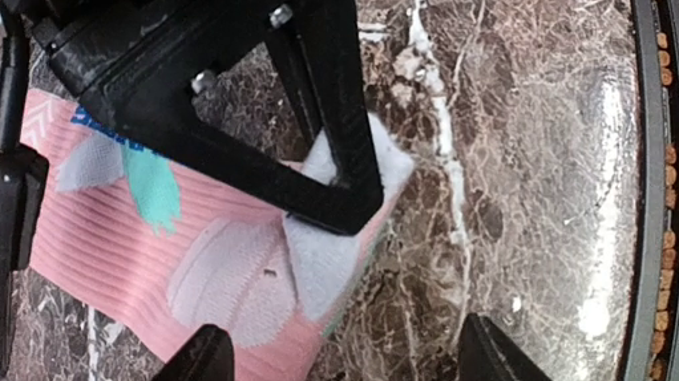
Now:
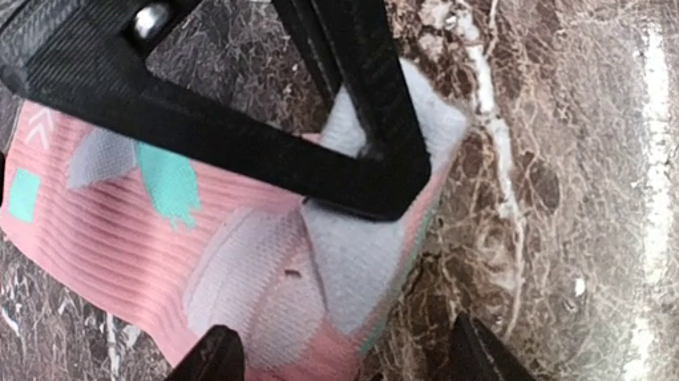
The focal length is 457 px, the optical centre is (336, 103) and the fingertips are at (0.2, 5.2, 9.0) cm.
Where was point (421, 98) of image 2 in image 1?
[382, 145]
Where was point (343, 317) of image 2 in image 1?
[311, 307]
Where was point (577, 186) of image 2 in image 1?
[518, 220]
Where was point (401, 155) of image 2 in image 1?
[363, 186]
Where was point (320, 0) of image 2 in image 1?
[315, 68]
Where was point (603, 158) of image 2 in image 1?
[542, 198]
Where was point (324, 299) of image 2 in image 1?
[296, 293]
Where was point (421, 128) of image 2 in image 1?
[379, 167]
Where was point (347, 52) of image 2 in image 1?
[330, 109]
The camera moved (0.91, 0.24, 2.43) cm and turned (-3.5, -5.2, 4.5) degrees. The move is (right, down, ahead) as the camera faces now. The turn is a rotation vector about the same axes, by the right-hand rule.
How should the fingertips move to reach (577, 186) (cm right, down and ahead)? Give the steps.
Same point in image 1: (518, 220)
Lens distortion: too large to triangulate
Depth by eye ~ 12.1 cm
Right of the camera ~ 7.1 cm
Down from the camera ~ 2.5 cm
From the fingertips = (right, down, depth) - fingertips = (7.1, 2.5, 12.1) - (0.2, 5.2, 9.0) = (6.9, -2.7, 3.1) cm
Between the fingers? no
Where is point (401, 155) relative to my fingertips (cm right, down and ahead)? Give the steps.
Same point in image 1: (363, 186)
Lens distortion: small
Without the rotation = (363, 186) rotated by (3.5, 5.2, -4.5) degrees = (410, 154)
Disparity in x = 410 - 401 = 9 px, too small to triangulate
Depth by eye ~ 8.9 cm
Right of the camera = (x - centre x) * depth / focal length = (401 - 336) * 8.9 / 457 = 1.3 cm
Down from the camera = (y - centre y) * depth / focal length = (155 - 103) * 8.9 / 457 = 1.0 cm
From the fingertips = (right, down, depth) - fingertips = (1.3, 1.0, 8.9) - (0.2, 5.2, 9.0) = (1.1, -4.2, -0.1) cm
Between the fingers? no
